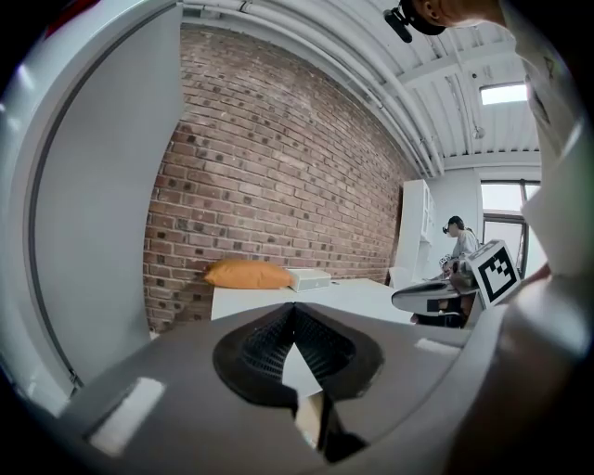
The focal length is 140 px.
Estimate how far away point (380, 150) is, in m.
1.307
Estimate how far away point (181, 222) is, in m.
0.542
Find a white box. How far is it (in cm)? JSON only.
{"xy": [306, 279], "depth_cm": 69.5}
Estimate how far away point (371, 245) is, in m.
1.295
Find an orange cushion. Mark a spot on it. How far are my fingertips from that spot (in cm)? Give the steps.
Where the fingertips would meet: at (304, 300), depth ≈ 11.0 cm
Orange cushion: at (227, 273), depth ≈ 51.4 cm
Forward = object depth - fingertip depth = 51.4 - 11.0 = 40.4 cm
Right of the fingertips ≈ -27.3 cm
Down from the fingertips ≈ 9.2 cm
Distance = sqrt(forward^2 + right^2 + down^2) = sqrt(40.4^2 + (-27.3)^2 + 9.2^2) = 49.6 cm
